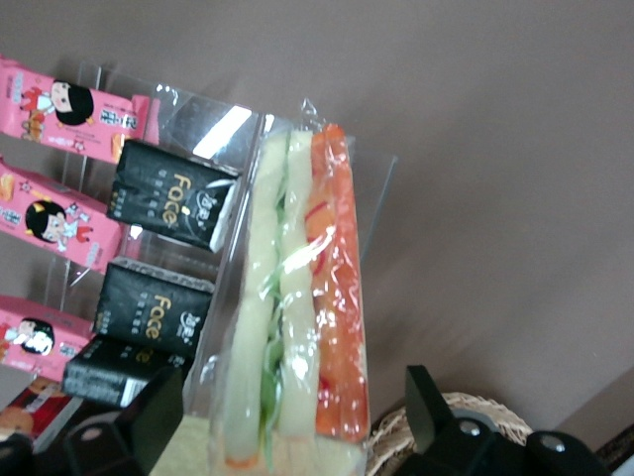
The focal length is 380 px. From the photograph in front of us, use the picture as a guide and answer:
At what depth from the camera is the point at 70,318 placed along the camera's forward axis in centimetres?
33.5

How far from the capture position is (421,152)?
35.7cm

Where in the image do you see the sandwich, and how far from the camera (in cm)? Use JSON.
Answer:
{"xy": [297, 297], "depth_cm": 14.8}

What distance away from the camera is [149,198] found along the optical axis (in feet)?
0.78

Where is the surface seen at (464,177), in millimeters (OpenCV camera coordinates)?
(136, -59, 363)

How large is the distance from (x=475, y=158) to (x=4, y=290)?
47.5cm

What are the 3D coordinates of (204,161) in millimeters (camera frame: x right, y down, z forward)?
(-77, -51, 252)

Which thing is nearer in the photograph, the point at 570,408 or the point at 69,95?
the point at 69,95

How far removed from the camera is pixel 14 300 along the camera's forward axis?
1.066 feet

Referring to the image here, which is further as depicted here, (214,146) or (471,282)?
(471,282)

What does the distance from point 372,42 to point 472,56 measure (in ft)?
0.29

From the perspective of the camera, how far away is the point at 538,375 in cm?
41.5

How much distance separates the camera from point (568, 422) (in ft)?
1.41

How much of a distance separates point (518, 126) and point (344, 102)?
0.17 m

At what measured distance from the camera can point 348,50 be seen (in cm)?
33.4

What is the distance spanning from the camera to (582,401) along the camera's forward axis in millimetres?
425

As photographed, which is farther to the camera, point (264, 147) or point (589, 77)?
point (589, 77)

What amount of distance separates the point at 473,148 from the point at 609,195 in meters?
0.15
